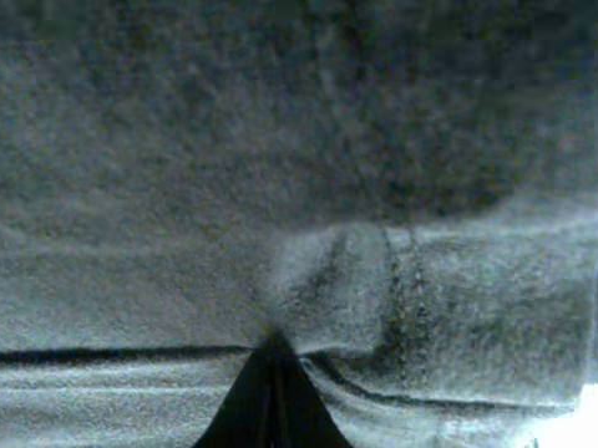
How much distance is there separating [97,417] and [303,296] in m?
0.074

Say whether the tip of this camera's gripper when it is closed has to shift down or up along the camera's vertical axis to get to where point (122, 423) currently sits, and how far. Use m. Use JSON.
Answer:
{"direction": "down", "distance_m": 0.022}

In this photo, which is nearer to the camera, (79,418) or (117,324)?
(117,324)

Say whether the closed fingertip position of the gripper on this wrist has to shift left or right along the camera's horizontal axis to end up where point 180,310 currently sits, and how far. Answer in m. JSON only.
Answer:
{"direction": "left", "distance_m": 0.019}

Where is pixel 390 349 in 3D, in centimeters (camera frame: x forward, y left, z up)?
(9.1, -2.0, -2.8)

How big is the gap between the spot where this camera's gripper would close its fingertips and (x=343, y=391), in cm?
1.8

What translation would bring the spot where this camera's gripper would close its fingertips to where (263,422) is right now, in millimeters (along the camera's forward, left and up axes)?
(-30, -1, 2)

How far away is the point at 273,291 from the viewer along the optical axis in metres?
0.083

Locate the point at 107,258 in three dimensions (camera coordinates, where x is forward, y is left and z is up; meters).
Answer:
(0.077, 0.038, -0.007)

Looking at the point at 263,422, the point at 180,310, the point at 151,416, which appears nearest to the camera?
the point at 263,422

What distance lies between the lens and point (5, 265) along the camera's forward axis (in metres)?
0.078

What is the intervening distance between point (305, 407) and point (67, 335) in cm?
6.1

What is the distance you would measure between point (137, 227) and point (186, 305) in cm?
2.2

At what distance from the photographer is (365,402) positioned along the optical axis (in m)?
0.099

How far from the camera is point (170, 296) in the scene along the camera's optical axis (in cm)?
8.4

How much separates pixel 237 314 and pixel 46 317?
44 mm

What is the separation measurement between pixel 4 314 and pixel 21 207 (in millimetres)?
34

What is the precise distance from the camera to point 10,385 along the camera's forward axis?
0.102 metres

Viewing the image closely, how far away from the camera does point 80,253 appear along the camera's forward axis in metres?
0.077

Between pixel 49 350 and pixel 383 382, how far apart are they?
0.080 meters

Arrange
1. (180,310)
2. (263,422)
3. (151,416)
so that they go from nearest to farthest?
(263,422)
(180,310)
(151,416)

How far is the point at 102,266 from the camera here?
0.079 metres

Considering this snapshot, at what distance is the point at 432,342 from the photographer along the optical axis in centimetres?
9.0

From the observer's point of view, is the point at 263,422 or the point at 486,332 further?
the point at 486,332

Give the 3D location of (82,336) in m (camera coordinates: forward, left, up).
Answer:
(0.091, 0.051, -0.027)

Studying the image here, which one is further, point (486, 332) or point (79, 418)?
point (79, 418)

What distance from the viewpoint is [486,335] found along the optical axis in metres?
0.090
